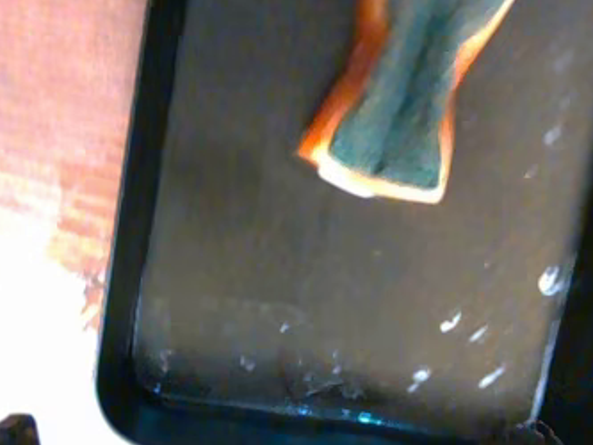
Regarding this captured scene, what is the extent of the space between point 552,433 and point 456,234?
0.094 meters

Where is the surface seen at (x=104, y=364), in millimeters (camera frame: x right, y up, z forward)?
(-69, -51, 202)

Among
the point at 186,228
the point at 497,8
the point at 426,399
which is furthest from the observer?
the point at 426,399

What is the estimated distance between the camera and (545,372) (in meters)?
0.250

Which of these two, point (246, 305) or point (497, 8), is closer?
point (497, 8)

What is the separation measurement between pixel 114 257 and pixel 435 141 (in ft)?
0.391

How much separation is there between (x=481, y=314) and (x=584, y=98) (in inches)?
3.79

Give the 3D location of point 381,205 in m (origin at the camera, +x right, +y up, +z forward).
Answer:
(0.034, 0.007, 0.235)

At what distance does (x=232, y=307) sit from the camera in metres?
0.232

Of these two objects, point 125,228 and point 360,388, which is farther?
point 360,388

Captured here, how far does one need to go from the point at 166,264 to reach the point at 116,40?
0.290 ft

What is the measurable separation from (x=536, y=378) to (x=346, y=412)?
83 mm

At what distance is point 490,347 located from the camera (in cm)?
24.7

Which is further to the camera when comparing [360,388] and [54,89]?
[360,388]

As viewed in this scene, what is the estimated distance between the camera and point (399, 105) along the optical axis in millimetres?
205

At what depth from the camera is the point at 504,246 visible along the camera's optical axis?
24.3 centimetres

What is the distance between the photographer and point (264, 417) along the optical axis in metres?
0.235

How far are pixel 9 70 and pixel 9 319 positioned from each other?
0.097 metres

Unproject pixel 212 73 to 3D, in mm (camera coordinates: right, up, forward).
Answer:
(-32, 57, 222)

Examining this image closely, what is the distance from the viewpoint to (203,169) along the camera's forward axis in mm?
225

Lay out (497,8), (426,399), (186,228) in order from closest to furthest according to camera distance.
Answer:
(497,8)
(186,228)
(426,399)

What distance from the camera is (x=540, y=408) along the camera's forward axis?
0.251m

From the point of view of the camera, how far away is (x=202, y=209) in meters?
0.227
